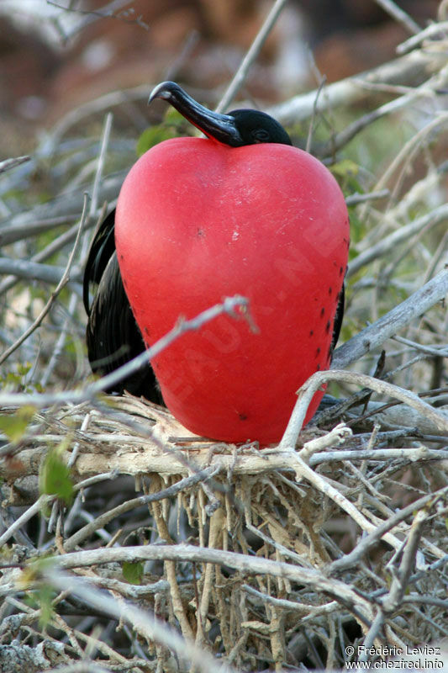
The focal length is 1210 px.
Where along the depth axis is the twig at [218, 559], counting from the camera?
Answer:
In camera coordinates, the twig at [218, 559] has a depth of 992 mm.
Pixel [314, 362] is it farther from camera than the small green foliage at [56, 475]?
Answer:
Yes.
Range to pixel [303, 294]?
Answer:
Along the camera's viewing axis, pixel [303, 294] is 1115 mm out.
